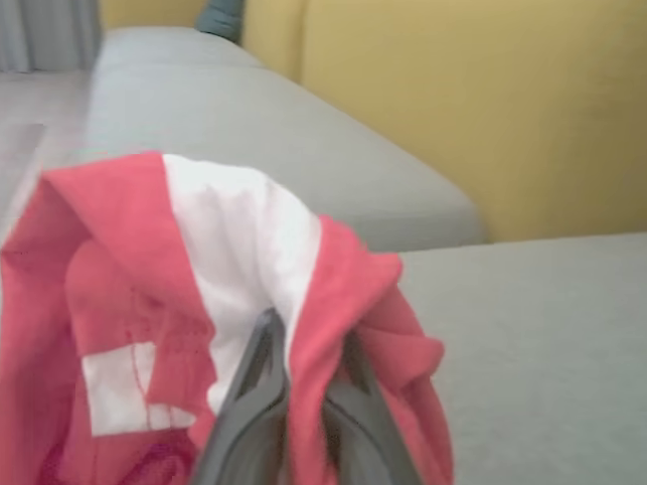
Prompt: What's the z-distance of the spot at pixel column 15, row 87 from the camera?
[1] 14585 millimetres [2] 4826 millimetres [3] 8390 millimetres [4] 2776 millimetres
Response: 4

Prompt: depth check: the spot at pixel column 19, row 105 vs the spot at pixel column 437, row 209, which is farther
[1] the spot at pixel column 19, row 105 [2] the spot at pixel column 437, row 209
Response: 1

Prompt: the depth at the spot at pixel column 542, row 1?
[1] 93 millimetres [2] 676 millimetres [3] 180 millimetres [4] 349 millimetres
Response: 2

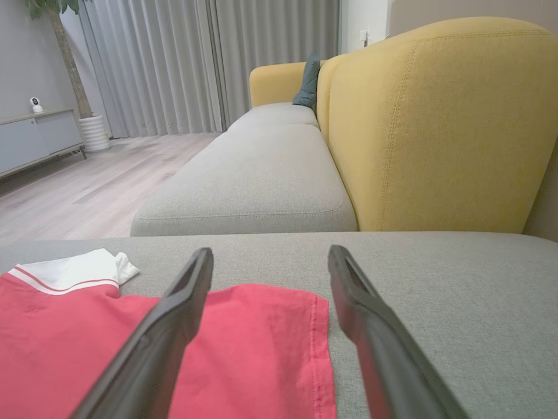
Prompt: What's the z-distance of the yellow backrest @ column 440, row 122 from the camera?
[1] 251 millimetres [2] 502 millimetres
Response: 2

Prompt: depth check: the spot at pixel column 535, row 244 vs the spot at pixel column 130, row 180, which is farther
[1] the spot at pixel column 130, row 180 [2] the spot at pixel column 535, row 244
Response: 1

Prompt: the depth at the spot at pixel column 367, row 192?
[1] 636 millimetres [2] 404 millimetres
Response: 1

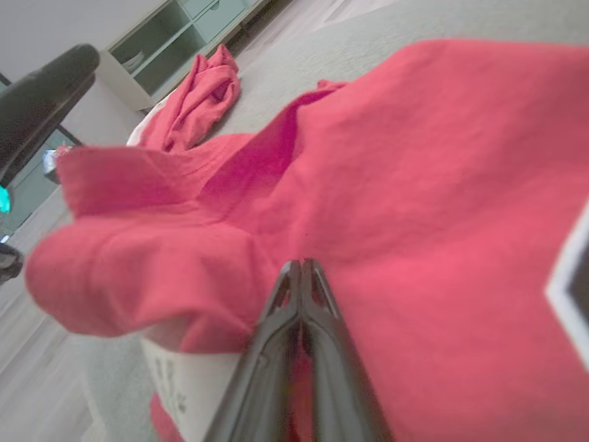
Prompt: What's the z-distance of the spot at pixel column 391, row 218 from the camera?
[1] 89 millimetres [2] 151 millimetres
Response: 1

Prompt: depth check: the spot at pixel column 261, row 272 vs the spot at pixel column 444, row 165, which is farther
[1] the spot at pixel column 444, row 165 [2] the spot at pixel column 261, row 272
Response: 2

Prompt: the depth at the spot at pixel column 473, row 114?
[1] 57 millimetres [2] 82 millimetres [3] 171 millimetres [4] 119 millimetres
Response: 2

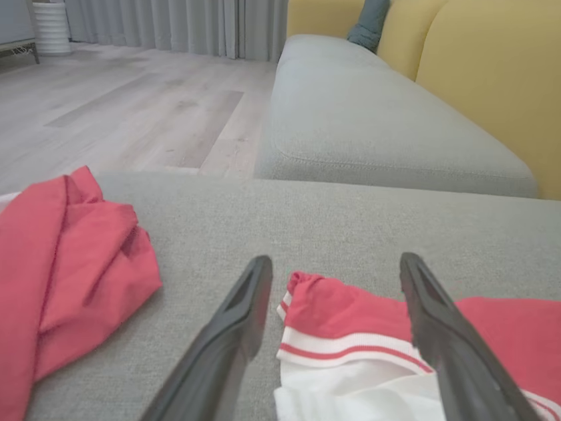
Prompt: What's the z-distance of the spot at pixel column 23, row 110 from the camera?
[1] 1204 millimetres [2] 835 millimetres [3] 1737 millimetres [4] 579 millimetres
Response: 3

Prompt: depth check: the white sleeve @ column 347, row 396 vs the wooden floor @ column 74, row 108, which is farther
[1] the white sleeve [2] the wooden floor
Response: 2

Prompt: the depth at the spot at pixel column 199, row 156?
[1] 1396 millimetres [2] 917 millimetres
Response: 1

